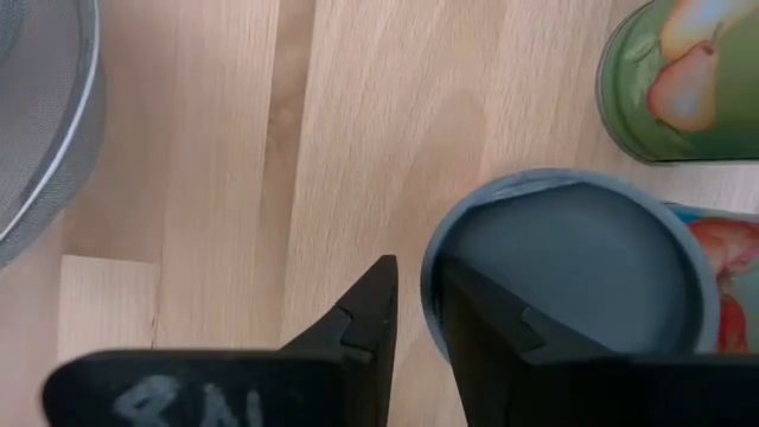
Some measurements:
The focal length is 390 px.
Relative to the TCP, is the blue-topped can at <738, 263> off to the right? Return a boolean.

true

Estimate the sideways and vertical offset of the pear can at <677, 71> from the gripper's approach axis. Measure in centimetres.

8.2 to the right and 5.5 up

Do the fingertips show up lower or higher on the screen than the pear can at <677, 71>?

lower

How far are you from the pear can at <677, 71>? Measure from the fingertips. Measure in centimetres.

10.3

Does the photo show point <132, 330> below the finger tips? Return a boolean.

true

